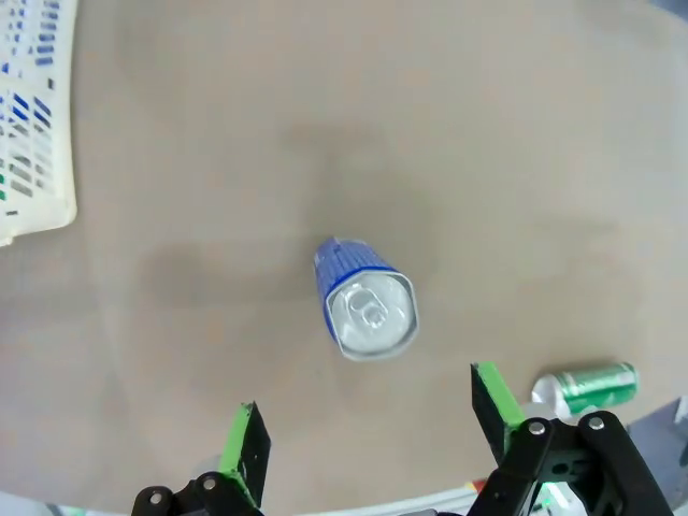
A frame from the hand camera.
The 3D distance between the green can seen at column 586, row 385 and the spot at column 617, row 255 comes to 6.0 inches.
The green can seen at column 586, row 385 is at a depth of 14.0 inches.
The 3D distance between the spot at column 294, row 500 and the spot at column 384, row 248 comes to 11.7 inches.
Straight-line distance, the spot at column 66, row 248 to the spot at column 647, row 116: 25.7 inches.
The camera's distance to the spot at column 647, row 116 comes out to 13.6 inches.
